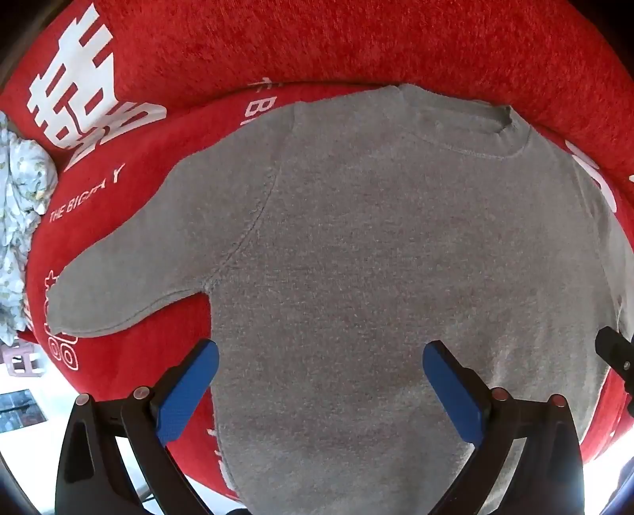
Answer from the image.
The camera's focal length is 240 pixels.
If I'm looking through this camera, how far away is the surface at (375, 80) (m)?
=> 0.191 metres
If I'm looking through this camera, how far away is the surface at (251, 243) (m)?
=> 0.184 metres
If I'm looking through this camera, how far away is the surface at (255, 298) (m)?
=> 0.176 metres
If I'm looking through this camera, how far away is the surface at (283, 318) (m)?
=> 0.170 metres
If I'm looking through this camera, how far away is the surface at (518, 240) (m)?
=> 0.151 metres
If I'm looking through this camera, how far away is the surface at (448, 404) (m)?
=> 0.077 metres
